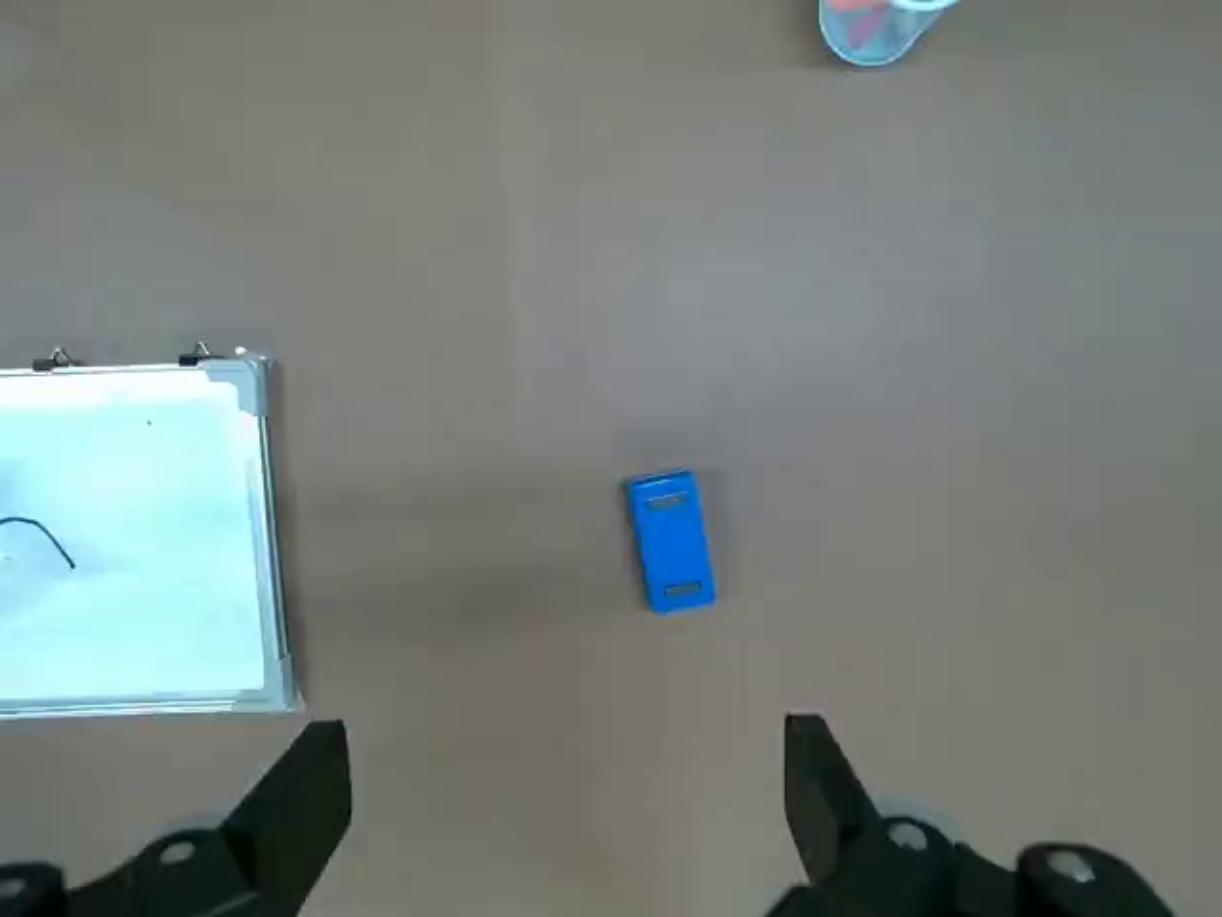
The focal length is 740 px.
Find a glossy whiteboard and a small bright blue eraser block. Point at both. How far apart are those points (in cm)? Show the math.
Glossy whiteboard: pixel (142, 606), depth ≈ 61.8 cm
Small bright blue eraser block: pixel (663, 501), depth ≈ 58.0 cm
Offset across the image ≈ 44.5 cm
Depth offset = 61.8 − 58.0 = 3.8 cm
Total distance = √(offset across the image² + depth offset²) = √(44.5² + 3.8²) = 44.7 cm
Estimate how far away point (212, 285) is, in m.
0.59
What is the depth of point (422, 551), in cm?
61.9
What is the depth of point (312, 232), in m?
0.59
